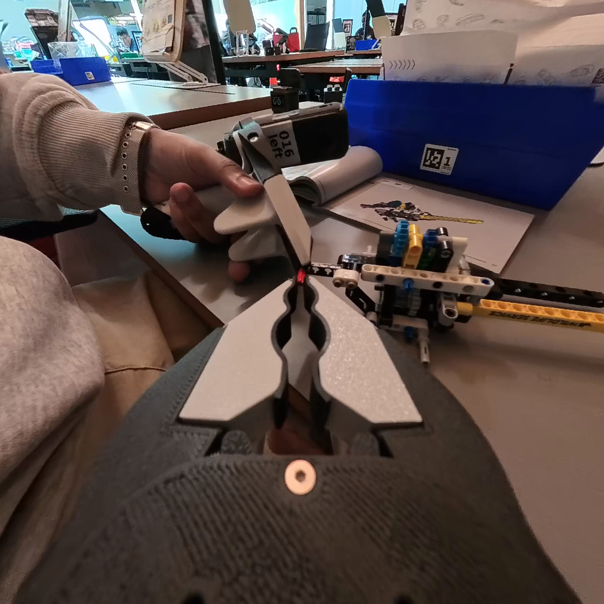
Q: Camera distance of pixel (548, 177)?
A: 0.258 meters, roughly.
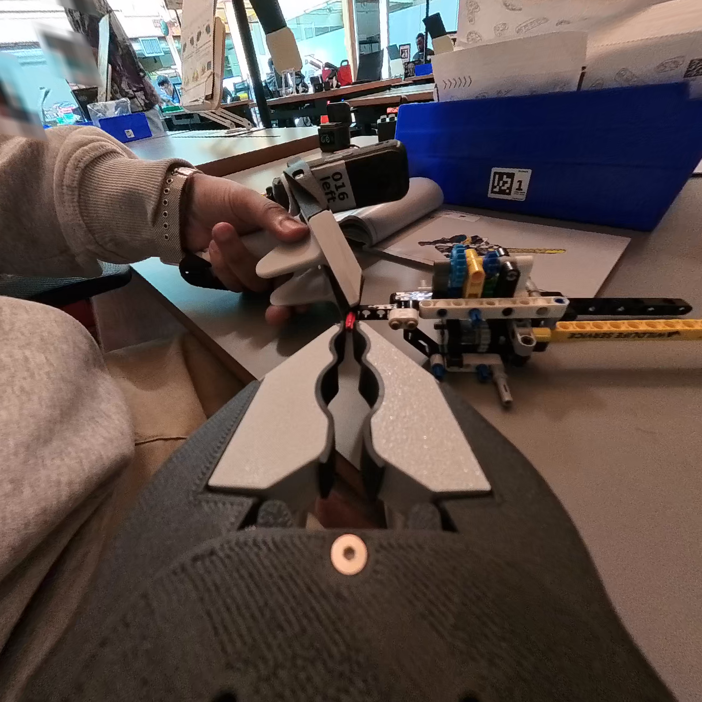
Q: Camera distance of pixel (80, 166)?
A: 0.218 meters, roughly.
